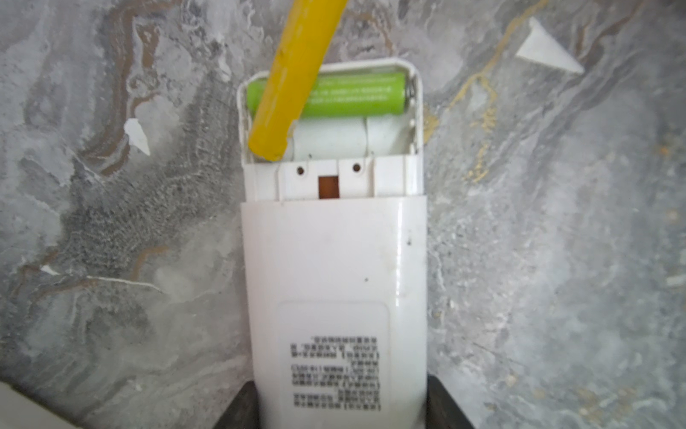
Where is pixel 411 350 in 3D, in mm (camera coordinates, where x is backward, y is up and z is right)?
(-78, -36, 19)

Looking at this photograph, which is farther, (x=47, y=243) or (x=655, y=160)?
(x=47, y=243)

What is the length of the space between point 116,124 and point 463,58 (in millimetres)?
117

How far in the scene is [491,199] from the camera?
0.089m

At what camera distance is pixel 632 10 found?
0.270 ft

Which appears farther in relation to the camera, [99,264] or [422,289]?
[99,264]

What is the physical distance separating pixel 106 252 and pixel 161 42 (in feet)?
0.238

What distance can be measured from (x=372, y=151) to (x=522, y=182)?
47 millimetres

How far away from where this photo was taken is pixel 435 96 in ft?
0.292

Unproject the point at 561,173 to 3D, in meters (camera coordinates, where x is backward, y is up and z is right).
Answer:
(-0.086, 0.011, 0.065)

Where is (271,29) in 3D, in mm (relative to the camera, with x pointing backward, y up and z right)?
(-94, 54, -22)

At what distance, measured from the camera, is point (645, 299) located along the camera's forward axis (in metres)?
0.086

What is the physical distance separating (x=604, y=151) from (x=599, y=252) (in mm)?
28

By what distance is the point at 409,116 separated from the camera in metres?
0.082

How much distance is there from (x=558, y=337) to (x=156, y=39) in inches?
6.24

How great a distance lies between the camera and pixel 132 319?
10.5cm

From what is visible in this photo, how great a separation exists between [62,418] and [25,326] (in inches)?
1.48

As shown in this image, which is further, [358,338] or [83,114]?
[83,114]

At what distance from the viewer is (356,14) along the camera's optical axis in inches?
3.55

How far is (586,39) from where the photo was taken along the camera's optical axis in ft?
0.275

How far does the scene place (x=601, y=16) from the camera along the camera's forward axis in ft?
0.273
